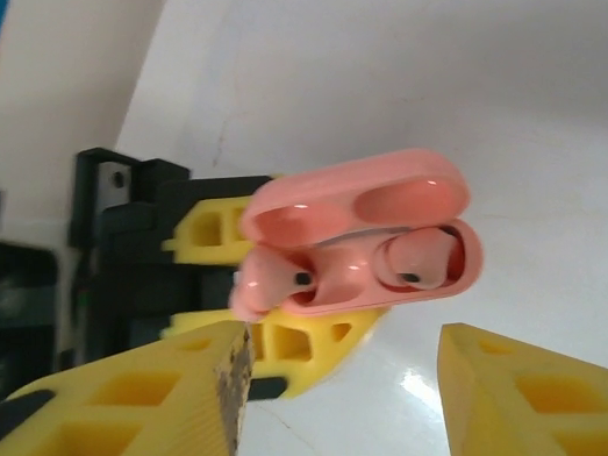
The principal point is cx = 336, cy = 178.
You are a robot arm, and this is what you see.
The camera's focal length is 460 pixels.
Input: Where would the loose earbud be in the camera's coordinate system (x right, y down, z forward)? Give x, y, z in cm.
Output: (-1.8, 2.7, 11.9)
